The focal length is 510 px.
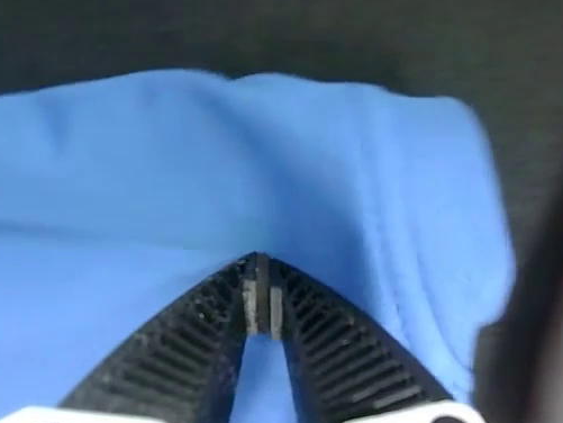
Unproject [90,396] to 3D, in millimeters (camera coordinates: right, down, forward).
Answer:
(-31, 30, 85)

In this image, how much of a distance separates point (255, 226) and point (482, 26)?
0.077 m

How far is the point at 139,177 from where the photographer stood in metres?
0.134

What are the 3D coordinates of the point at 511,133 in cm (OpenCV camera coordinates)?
(5.8, -2.0, 12.8)

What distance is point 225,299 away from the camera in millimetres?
115

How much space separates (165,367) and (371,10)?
0.093 meters

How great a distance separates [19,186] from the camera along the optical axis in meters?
0.132

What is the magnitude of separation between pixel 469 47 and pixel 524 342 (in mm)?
77

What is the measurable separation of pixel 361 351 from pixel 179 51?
0.085m

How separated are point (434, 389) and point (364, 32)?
0.083 meters

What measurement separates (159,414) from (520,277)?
0.319 feet

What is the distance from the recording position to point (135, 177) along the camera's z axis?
0.134 meters

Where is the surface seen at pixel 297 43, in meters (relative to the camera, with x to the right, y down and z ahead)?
(0.004, -0.042, 0.125)

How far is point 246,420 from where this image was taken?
135mm

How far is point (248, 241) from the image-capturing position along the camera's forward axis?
13.7 centimetres

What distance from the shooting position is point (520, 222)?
0.133 meters

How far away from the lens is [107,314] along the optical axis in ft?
0.444

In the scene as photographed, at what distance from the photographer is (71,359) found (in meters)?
0.136
